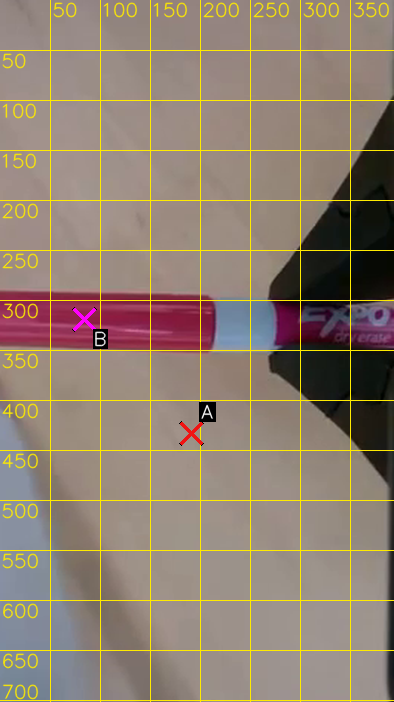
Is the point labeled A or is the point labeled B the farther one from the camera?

The point labeled A

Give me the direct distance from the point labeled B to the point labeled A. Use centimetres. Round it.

Approximately 7 centimetres

